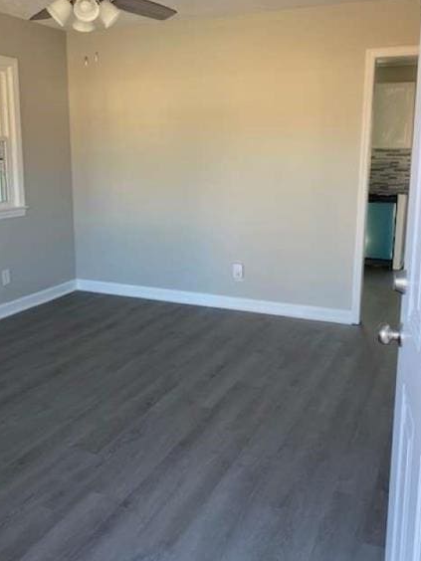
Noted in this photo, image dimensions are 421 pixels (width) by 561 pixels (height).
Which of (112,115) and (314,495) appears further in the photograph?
(112,115)

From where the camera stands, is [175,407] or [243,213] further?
[243,213]

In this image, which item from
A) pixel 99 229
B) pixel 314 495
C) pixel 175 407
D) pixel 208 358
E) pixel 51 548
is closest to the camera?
pixel 51 548

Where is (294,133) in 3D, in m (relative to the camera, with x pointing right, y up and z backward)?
(0.69, 1.22, -4.47)

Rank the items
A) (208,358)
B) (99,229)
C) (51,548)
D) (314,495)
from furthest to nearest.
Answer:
1. (99,229)
2. (208,358)
3. (314,495)
4. (51,548)

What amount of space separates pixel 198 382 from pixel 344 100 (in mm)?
2509

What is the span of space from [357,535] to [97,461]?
1182 mm

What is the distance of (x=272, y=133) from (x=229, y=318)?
5.34 ft

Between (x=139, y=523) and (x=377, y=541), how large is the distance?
2.94 ft

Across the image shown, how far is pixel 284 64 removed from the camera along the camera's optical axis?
4.38 metres

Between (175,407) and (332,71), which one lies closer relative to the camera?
(175,407)

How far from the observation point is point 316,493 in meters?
2.34

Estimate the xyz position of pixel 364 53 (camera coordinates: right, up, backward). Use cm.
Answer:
(119, 176, -415)

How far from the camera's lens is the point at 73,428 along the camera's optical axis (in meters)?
2.84

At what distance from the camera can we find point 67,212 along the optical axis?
212 inches

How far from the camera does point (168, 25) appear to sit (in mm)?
4659

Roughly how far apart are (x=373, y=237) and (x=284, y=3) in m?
3.48

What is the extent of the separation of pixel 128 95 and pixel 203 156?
95 cm

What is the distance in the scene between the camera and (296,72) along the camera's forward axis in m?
4.36

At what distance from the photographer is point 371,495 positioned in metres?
2.33

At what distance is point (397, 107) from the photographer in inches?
251

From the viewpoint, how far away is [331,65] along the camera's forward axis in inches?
167

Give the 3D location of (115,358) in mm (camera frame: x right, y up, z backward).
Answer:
(-673, -553, -3801)
